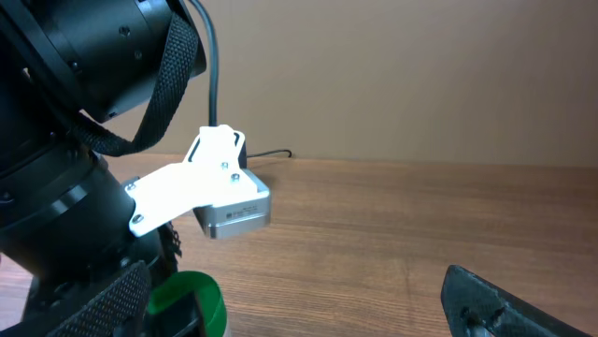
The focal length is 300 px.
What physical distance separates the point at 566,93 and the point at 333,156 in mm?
418

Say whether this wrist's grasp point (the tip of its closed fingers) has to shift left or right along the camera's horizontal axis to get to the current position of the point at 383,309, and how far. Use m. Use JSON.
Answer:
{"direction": "right", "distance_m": 0.088}

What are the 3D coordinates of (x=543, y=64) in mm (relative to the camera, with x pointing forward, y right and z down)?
(501, 413, -173)

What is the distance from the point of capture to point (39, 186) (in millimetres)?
128

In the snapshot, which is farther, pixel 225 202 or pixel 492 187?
pixel 492 187

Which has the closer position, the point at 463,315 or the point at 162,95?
the point at 463,315

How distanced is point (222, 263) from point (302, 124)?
336mm

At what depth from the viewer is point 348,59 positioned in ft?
1.788

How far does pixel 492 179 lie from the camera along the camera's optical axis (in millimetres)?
536

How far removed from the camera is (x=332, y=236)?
1.343ft

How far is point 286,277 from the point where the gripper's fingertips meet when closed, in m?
0.266

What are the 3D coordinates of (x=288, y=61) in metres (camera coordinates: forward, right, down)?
(0.563, -0.014, -0.198)

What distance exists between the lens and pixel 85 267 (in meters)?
0.145

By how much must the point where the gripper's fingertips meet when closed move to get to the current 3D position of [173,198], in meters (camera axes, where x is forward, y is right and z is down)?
(0.080, -0.071, -0.017)

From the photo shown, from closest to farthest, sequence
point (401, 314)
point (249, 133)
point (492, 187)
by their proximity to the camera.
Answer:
point (401, 314) < point (492, 187) < point (249, 133)

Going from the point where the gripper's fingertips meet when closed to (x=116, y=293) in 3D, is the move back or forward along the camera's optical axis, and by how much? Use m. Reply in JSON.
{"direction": "back", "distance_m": 0.018}

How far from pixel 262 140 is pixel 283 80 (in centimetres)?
13.5

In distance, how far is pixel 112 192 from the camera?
0.512 ft

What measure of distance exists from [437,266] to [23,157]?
1.244 feet

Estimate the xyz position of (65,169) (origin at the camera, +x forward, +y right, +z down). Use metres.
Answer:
(0.136, -0.104, 0.001)

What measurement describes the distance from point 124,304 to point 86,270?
0.086m

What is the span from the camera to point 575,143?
549mm

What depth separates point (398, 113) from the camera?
574 millimetres

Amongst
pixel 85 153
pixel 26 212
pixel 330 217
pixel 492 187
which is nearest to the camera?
pixel 26 212

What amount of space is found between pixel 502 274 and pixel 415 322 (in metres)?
0.131

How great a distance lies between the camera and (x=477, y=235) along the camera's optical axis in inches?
15.78
